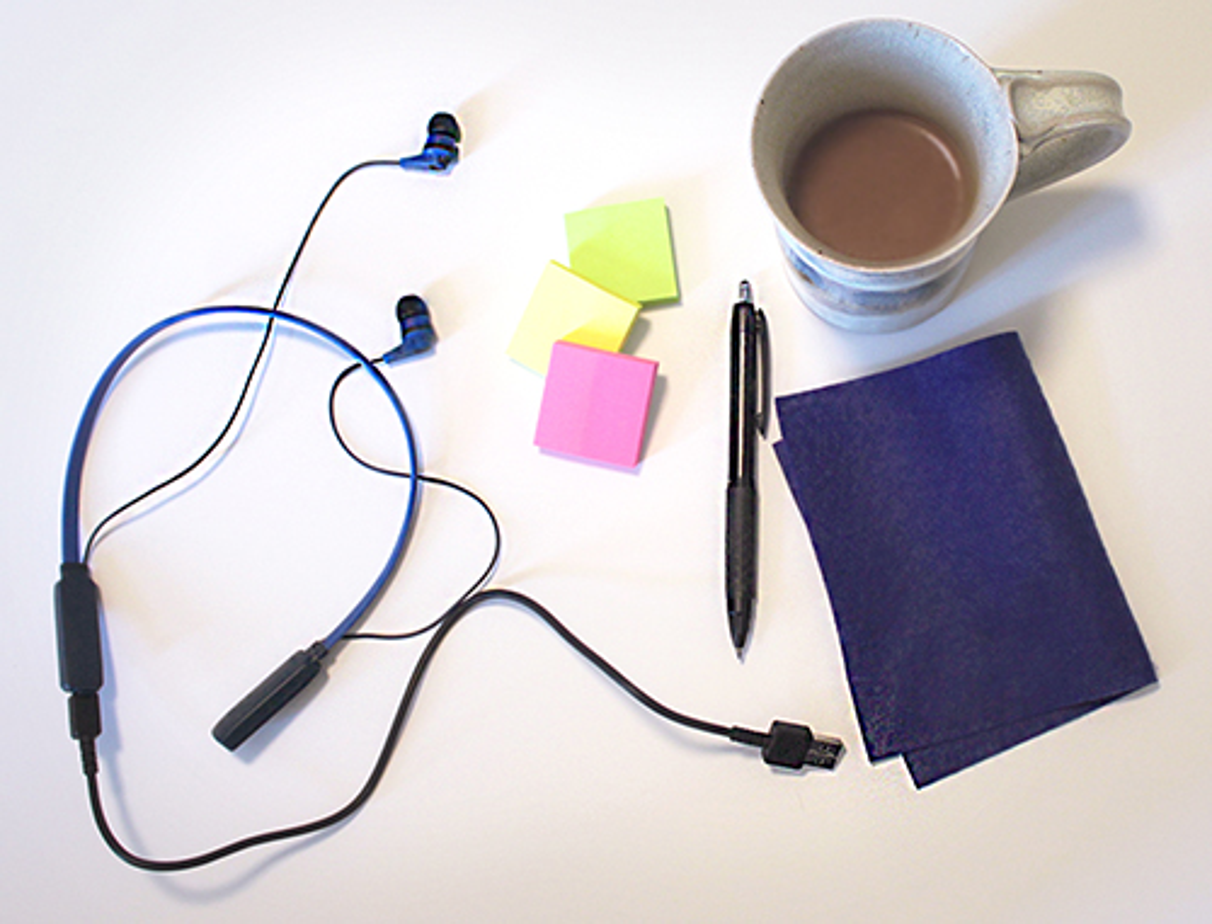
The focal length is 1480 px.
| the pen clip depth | 554 millimeters |
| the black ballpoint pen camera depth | 544 millimeters |
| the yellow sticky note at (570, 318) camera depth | 562 millimeters |
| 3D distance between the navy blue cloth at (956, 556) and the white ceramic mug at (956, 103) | 160 millimeters |
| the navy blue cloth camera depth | 535 millimeters |
